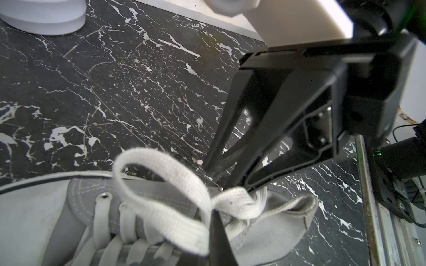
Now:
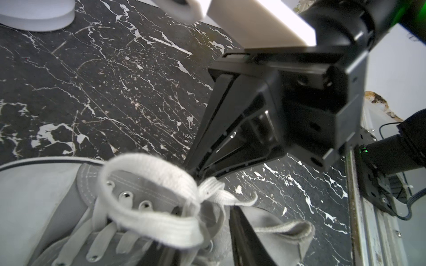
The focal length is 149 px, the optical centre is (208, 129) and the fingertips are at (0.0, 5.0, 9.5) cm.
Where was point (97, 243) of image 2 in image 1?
[105, 260]
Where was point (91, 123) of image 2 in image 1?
[102, 125]
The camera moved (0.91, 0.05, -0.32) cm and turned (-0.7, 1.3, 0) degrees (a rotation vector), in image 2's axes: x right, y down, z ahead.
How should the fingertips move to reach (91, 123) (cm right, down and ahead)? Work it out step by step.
Match in image 1: (102, 125)
Lens distortion: small
Without the rotation = (102, 125) rotated by (0.7, -1.3, 0) degrees = (97, 123)
Parallax in x = 97 - 91 = 6 px, too small to triangulate
Depth by eye: about 16.4 cm
Right of the camera = (x - centre x) * depth / focal length = (91 - 208) * 16.4 / 149 = -12.9 cm
Down from the camera = (y - centre y) * depth / focal length = (123 - 129) * 16.4 / 149 = -0.7 cm
From the fingertips = (right, down, depth) - fingertips = (-12.9, -0.7, 16.4) - (0.0, 5.0, 9.5) = (-12.9, -5.7, 6.9) cm
Between the fingers? no
